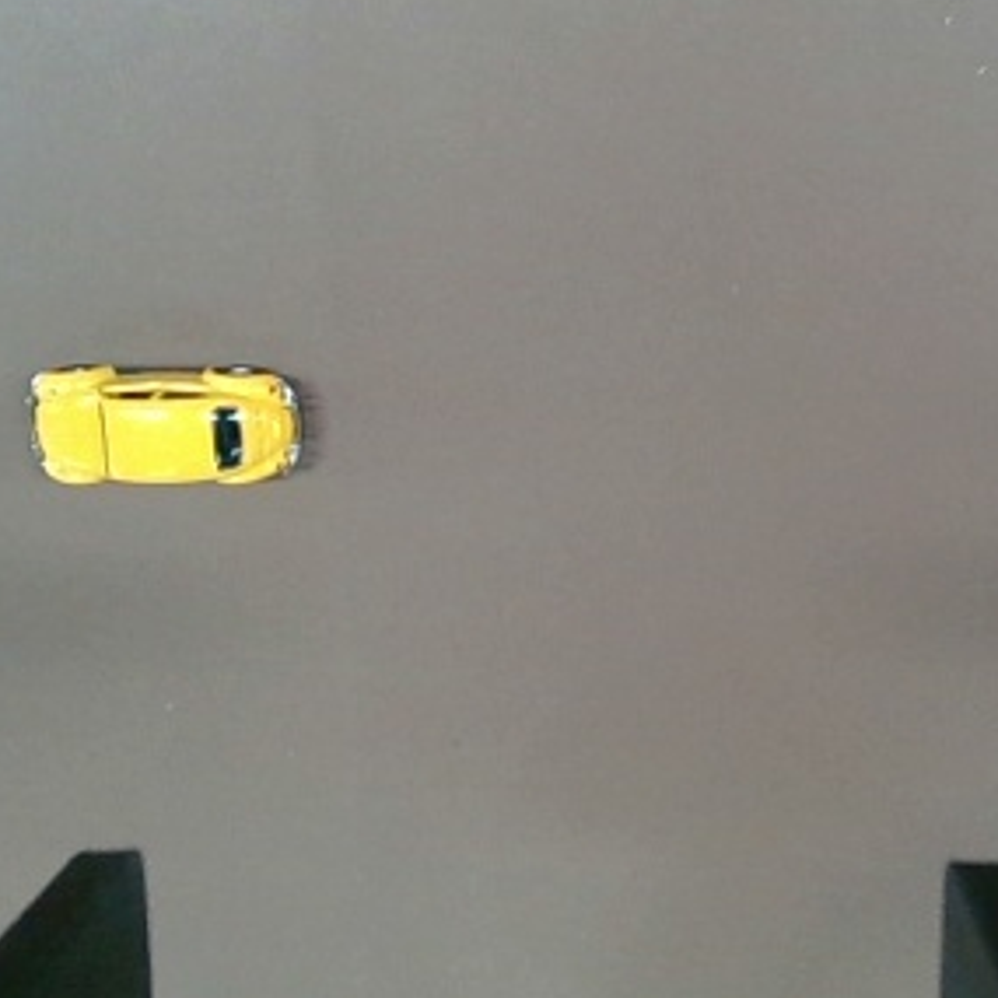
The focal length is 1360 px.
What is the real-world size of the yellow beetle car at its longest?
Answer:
10.7 cm.
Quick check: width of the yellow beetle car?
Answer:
4.5 cm.
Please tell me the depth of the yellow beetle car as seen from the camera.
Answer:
53.5 cm.
